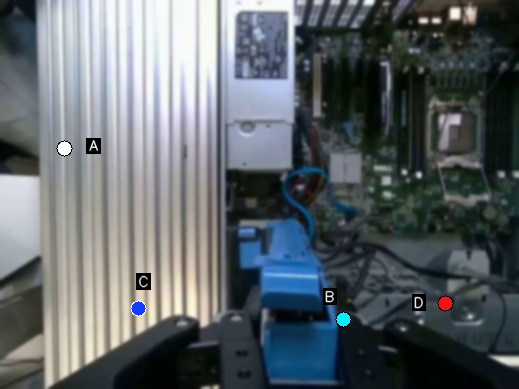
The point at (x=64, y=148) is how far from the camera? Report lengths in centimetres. about 47.2 cm
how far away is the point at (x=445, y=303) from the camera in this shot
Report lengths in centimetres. about 37.8 cm
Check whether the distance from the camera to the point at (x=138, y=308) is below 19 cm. no
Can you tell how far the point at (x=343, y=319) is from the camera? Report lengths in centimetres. about 11.8 cm
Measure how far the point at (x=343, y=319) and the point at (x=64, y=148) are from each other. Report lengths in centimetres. about 49.2 cm
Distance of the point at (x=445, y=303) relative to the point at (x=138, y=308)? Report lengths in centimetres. about 41.5 cm
